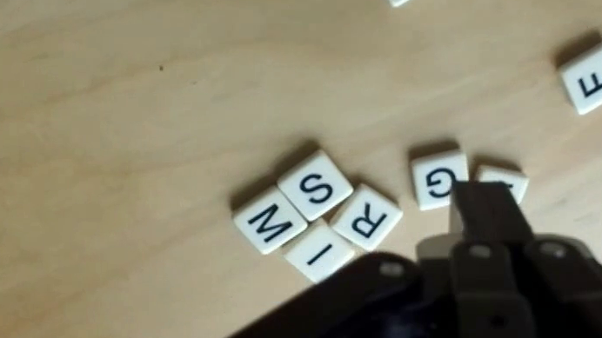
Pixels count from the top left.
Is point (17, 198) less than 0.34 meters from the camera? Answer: yes
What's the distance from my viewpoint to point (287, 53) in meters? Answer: 0.193
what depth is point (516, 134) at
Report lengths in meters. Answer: 0.212
